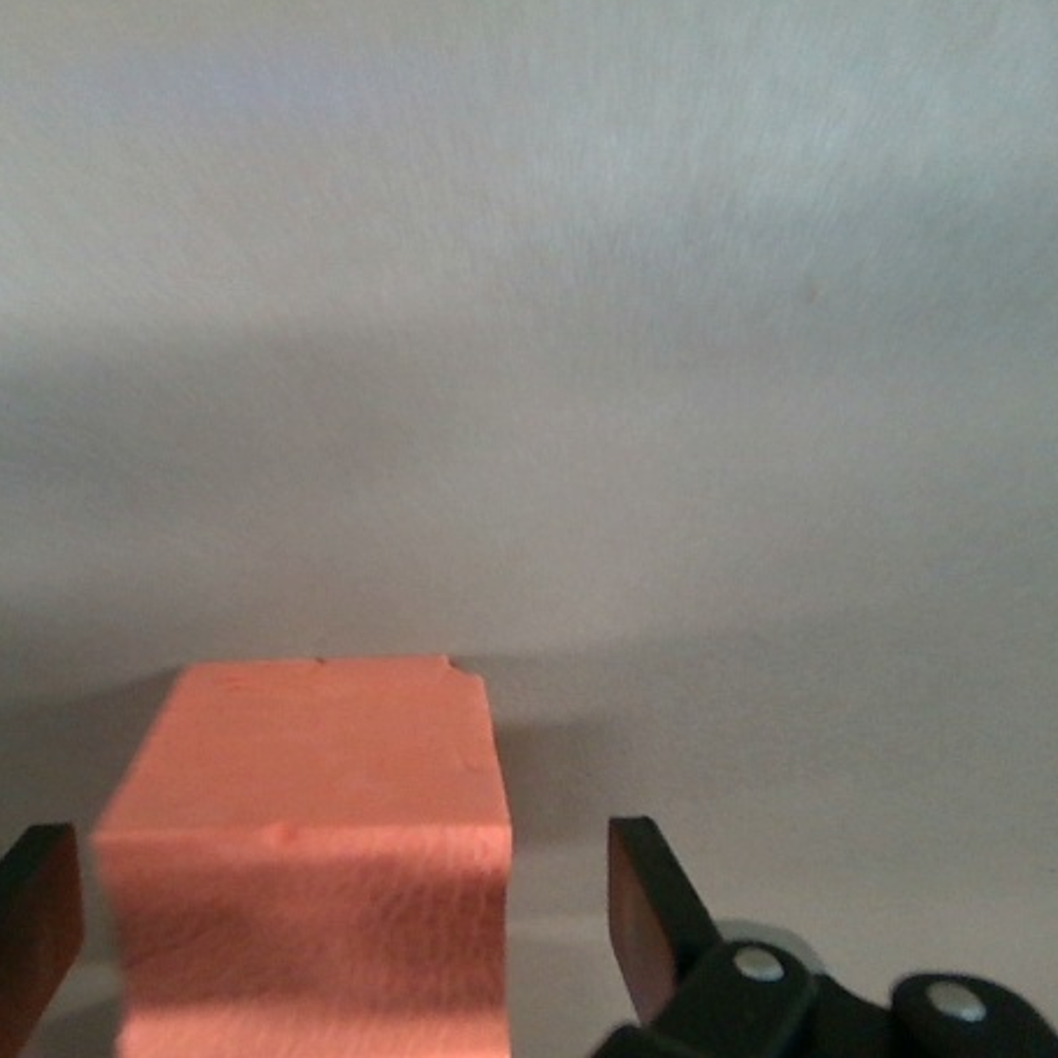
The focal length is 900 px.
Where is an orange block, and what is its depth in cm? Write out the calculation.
Location: (303, 831)
Edge pixels: (98, 858), (508, 858)
Size in the image = 508 − 98 = 410 px
Actual size ≈ 5.6 cm
Distance = focal length × actual size / size in the image = 900 × 5.6 / 410 = 12.3 cm
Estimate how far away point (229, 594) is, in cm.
17.9
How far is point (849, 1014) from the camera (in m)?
0.101
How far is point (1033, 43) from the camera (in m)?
0.156
